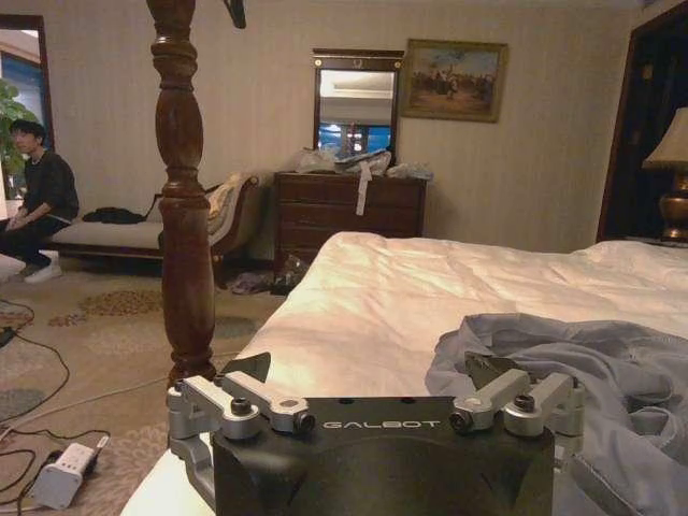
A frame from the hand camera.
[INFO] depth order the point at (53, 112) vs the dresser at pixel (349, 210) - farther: the point at (53, 112)
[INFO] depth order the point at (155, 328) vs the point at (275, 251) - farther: the point at (275, 251)
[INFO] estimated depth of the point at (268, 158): 3.8 m
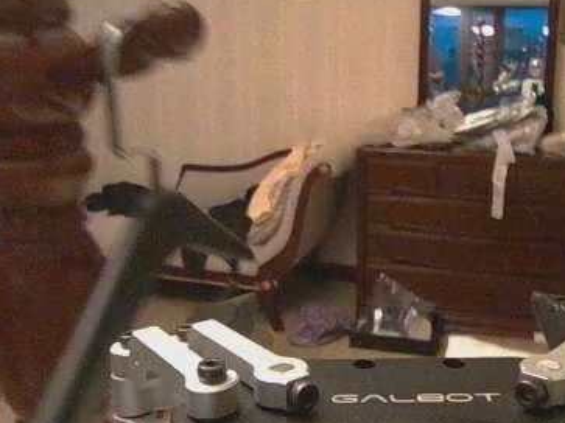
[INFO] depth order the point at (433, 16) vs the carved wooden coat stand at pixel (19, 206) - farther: the point at (433, 16)
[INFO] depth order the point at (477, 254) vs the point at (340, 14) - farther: the point at (340, 14)
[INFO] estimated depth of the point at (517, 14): 3.0 m
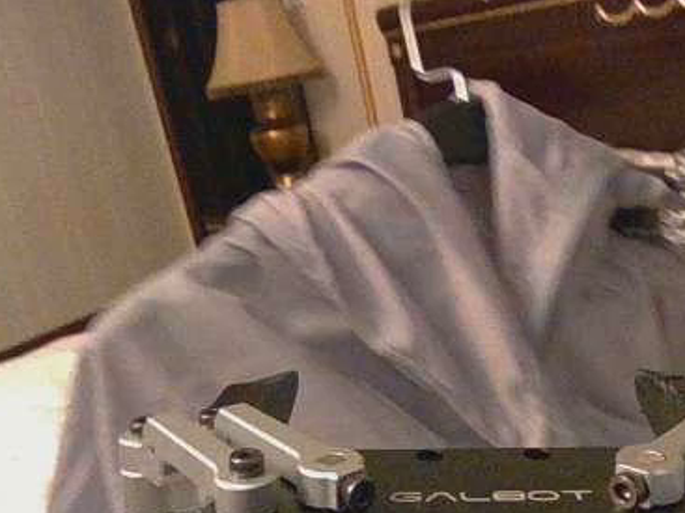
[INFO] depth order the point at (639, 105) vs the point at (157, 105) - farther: the point at (157, 105)
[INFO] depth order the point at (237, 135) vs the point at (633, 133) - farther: the point at (237, 135)
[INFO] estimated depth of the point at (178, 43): 3.8 m
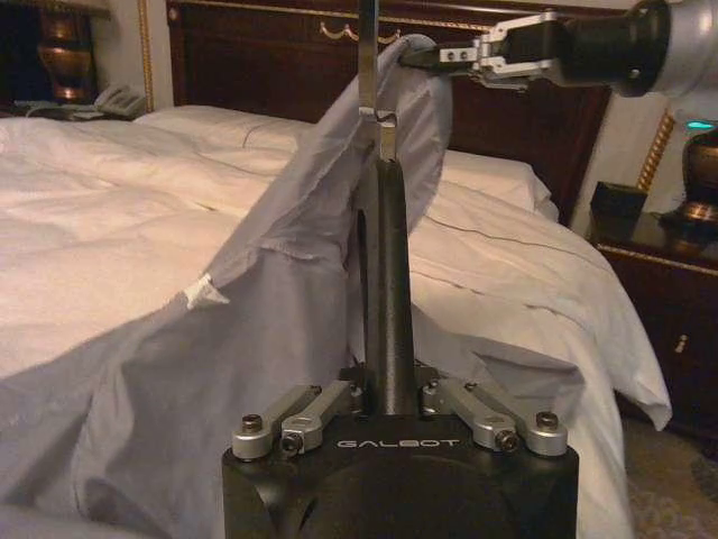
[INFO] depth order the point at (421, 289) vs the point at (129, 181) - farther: the point at (129, 181)
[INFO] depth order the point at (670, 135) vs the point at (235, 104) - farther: the point at (235, 104)
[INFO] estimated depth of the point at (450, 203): 1.0 m
